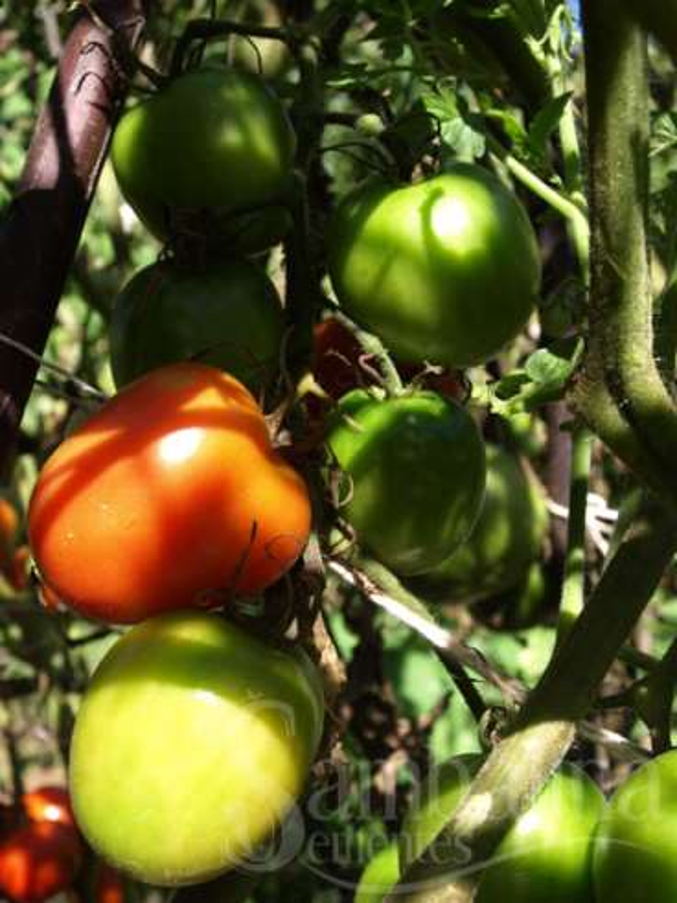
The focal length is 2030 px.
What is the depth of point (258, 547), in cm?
52.6
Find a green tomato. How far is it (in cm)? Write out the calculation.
Position in the image: (192, 747)
Opposite edges: (118, 865), (258, 640)
Span in the image = √((258 - 118)² + (865 - 640)²) = 265 px
True span ≈ 6.7 cm
Distance from the camera = focal length × true span / span in the image = 2030 × 6.7 / 265 = 51.3 cm
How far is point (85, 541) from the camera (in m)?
0.525
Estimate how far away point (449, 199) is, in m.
0.608
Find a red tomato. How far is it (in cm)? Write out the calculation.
Position in the image: (168, 499)
Opposite edges: (35, 561), (275, 451)
Span in the image = √((275 - 35)² + (561 - 451)²) = 264 px
True span ≈ 6.8 cm
Distance from the camera = focal length × true span / span in the image = 2030 × 6.8 / 264 = 52.3 cm
